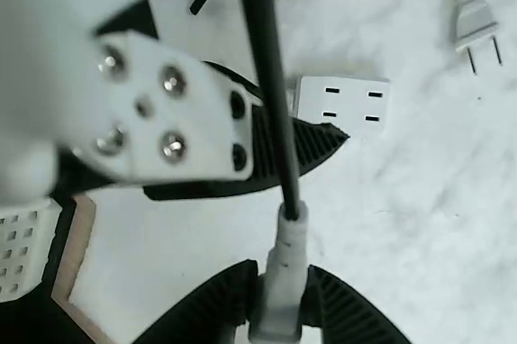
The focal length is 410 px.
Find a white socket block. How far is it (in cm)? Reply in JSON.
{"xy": [342, 102], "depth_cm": 21.4}
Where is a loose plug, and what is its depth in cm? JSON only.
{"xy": [473, 22], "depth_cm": 20.2}
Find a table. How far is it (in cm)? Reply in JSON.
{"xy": [504, 221], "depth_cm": 23.1}
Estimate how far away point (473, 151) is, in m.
0.222
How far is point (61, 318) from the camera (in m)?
0.243
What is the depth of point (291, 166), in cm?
10.3
